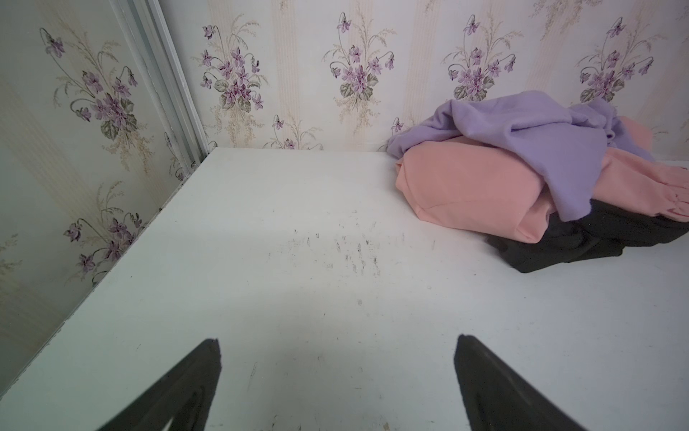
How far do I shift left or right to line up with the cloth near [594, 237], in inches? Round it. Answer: right by 12 in
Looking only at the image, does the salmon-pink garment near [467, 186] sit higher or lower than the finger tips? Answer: higher
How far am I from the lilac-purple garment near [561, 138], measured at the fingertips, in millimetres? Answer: 334 mm
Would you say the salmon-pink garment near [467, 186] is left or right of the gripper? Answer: right
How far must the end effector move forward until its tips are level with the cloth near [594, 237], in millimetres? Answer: 177 mm
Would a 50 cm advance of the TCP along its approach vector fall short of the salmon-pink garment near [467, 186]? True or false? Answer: false
